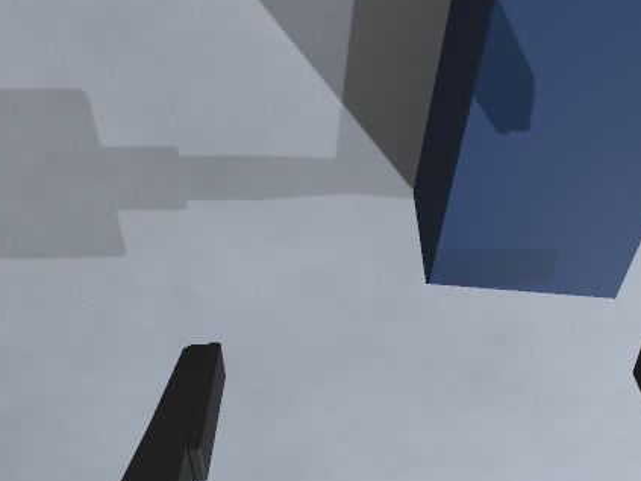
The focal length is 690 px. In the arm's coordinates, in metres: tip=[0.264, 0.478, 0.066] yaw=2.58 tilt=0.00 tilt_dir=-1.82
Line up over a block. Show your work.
Block: at (584, 40)
Spot straight below the gripper: (406, 174)
Offset right in the image ≈ 0.029 m
Offset up in the image ≈ 0.059 m
Image right, in the arm's axes = (cos(yaw), sin(yaw)) = (cos(2.58), sin(2.58)) = (-0.846, 0.533)
Image up, in the arm's axes = (-sin(yaw), cos(yaw)) = (-0.533, -0.846)
Move = offset right · image right + offset up · image up = 0.029 · (-0.846, 0.533) + 0.059 · (-0.533, -0.846) = (-0.056, -0.034) m
Target = tip + move = (0.264, 0.478) + (-0.056, -0.034) = (0.208, 0.444) m
Distance to move = √((-0.056)² + (-0.034)²) = 0.066 m
Lined up to begin with (within 0.02 m)? 0.066 ≥ 0.02, so no
